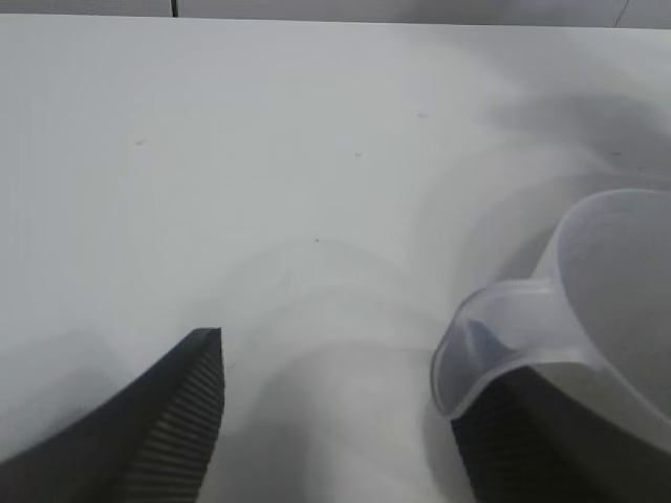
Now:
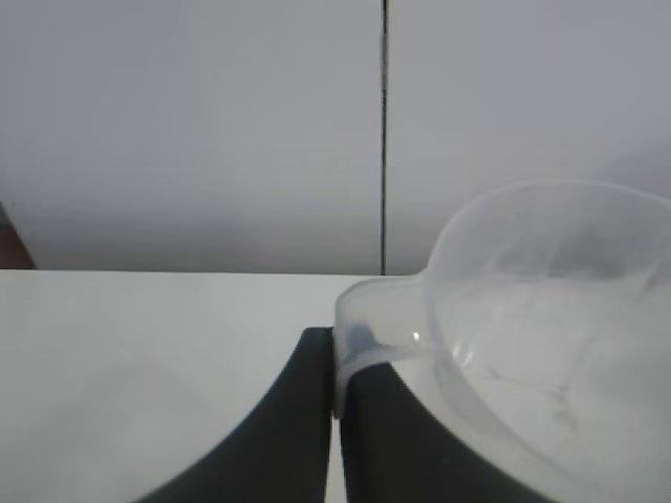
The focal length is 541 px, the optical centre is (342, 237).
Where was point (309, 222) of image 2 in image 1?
out of view
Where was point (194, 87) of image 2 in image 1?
out of view
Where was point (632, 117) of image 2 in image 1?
out of view
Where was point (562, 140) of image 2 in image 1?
out of view
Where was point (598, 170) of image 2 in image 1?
out of view
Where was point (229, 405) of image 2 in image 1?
out of view
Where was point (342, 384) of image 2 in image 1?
on the gripper
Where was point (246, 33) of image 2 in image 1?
out of view
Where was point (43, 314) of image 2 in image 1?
out of view
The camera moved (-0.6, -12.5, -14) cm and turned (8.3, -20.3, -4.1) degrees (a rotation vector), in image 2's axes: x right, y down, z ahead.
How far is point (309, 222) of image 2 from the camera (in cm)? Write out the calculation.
In image 1: out of view, so can't triangulate
Depth by eye ≈ 55.6 cm
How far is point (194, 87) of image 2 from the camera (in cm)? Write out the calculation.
In image 1: out of view, so can't triangulate
Depth by eye ≈ 47.7 cm
